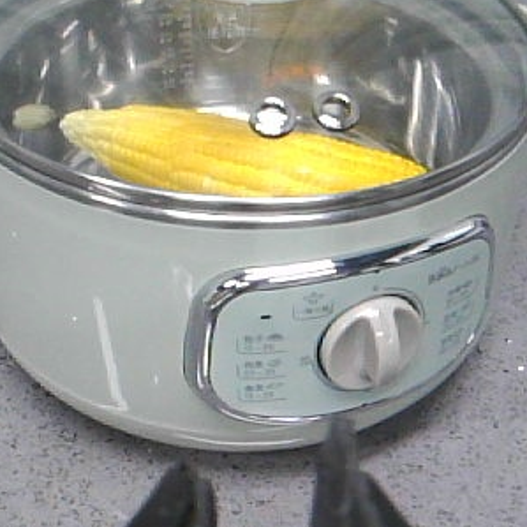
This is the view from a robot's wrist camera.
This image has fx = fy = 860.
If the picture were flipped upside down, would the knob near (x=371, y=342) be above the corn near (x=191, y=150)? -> yes
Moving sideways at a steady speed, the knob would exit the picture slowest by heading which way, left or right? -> left
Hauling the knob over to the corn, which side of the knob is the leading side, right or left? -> left
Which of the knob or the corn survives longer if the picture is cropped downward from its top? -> the knob
